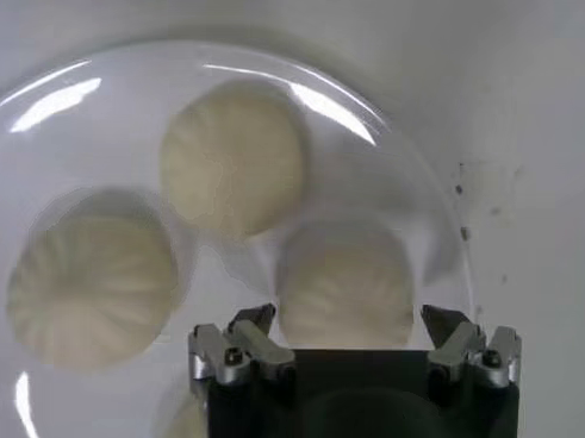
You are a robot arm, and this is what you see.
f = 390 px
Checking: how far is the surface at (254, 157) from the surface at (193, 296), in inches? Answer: 3.5 in
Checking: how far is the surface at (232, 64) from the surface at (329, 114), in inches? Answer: 2.4 in
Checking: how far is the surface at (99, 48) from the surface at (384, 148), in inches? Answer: 7.0 in
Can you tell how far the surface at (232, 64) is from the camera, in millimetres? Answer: 218 mm
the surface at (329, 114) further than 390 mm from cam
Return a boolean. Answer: false
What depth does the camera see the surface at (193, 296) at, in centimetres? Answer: 23.6 cm
